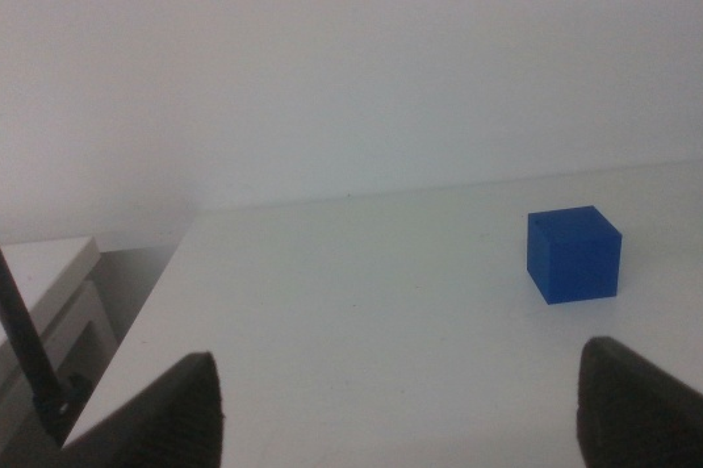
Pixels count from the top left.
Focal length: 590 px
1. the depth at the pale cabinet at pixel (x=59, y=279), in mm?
556 mm
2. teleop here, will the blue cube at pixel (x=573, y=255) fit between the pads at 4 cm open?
no
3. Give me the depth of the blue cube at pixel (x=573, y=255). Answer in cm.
42.0 cm
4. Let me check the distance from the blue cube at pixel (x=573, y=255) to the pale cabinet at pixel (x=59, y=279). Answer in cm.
45.6 cm
